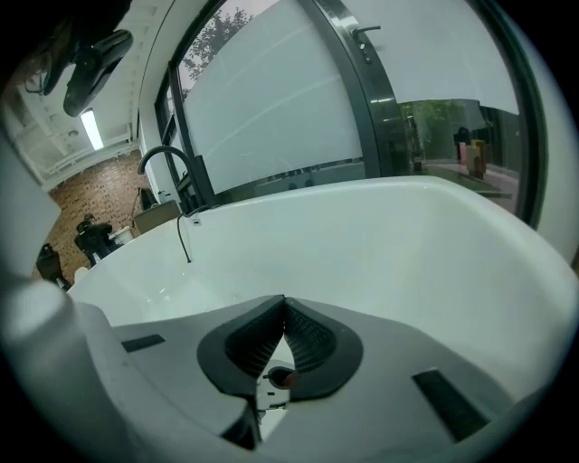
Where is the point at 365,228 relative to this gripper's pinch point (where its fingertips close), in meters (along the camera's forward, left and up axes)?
(0.066, -0.114, 0.059)

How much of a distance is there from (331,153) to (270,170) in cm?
38.6

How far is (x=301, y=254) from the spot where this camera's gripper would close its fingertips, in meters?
0.148

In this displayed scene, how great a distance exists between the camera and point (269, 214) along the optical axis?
0.264 m

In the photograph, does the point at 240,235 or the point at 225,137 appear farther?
the point at 225,137

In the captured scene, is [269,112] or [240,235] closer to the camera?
[240,235]

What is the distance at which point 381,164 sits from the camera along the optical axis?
452 millimetres

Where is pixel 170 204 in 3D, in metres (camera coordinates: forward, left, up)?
(1.097, 1.163, 0.274)

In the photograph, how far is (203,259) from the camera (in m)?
0.602

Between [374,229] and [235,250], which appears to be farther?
[235,250]

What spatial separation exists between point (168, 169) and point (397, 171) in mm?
2700

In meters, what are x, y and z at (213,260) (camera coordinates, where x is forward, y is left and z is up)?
(0.513, 0.302, -0.117)

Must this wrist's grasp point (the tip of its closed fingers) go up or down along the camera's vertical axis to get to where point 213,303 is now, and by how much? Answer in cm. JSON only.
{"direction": "down", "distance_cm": 31.0}

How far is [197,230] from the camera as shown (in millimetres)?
519

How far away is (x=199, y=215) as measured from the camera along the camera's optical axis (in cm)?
45.9

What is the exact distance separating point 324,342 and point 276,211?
219 mm

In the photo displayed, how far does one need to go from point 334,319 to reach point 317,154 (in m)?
0.707

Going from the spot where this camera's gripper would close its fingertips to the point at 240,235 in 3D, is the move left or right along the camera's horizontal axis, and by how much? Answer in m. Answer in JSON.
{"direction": "left", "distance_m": 0.116}

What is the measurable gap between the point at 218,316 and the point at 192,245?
0.744 meters

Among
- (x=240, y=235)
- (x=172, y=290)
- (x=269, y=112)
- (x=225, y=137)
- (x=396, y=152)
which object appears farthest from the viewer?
(x=225, y=137)

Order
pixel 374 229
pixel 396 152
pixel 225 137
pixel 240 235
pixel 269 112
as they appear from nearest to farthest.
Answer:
pixel 374 229 < pixel 240 235 < pixel 396 152 < pixel 269 112 < pixel 225 137

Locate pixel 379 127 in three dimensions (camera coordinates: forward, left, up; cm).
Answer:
(38.5, -34.9, 40.2)

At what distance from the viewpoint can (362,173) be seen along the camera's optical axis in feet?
1.788

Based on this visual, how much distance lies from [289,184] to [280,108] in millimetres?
423

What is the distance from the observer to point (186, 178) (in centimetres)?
143.2

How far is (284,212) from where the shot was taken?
24.1 centimetres

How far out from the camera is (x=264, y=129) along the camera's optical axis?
682 mm
